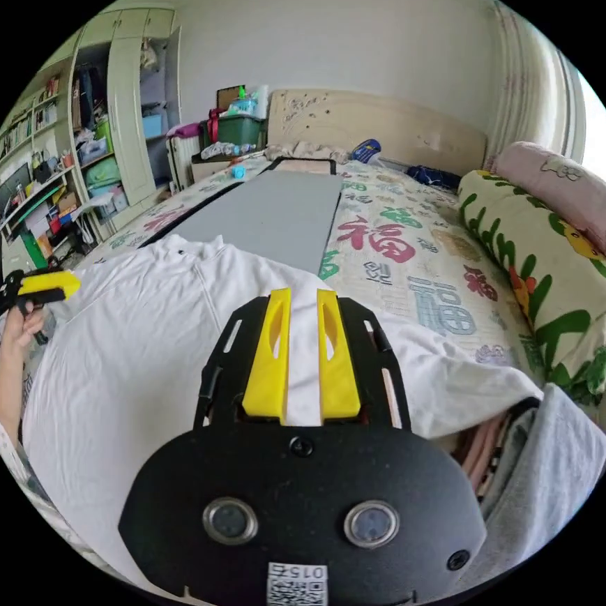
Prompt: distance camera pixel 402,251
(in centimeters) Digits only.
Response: 63.4

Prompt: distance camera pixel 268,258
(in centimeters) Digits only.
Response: 56.9

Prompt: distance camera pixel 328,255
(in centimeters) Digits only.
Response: 59.2

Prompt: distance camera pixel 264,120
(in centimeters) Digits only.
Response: 191.5

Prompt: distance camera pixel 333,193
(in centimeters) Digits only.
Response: 98.9

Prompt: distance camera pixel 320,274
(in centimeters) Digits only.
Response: 53.5

